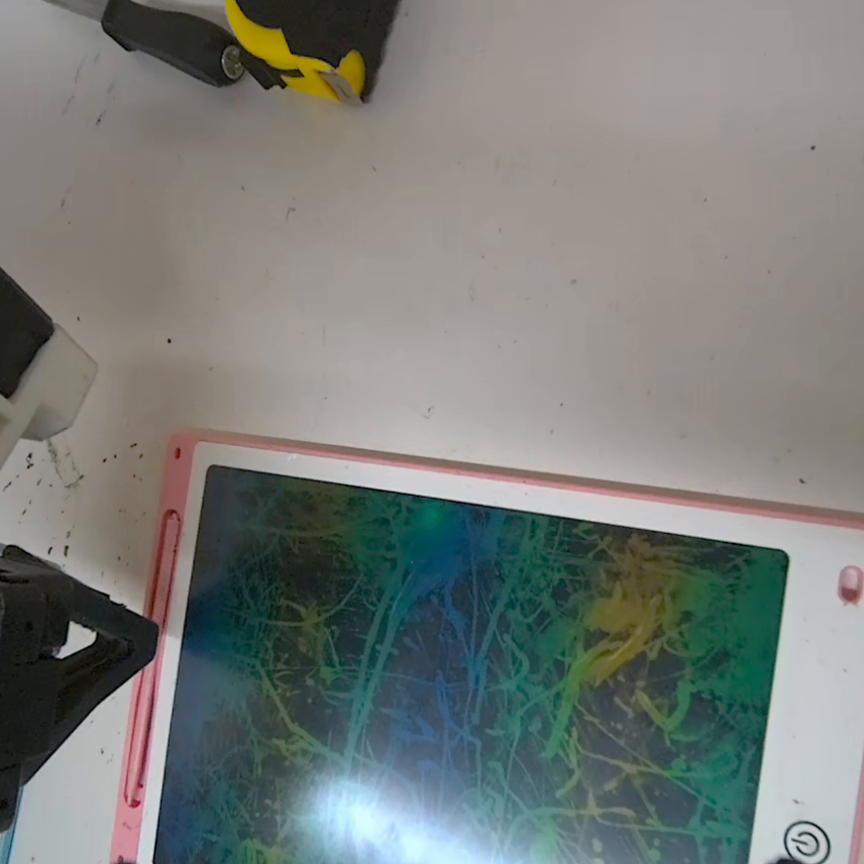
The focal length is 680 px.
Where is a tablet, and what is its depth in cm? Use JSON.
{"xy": [500, 706], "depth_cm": 24.6}
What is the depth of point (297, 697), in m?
0.273
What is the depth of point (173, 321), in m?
0.309
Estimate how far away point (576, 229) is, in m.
0.249
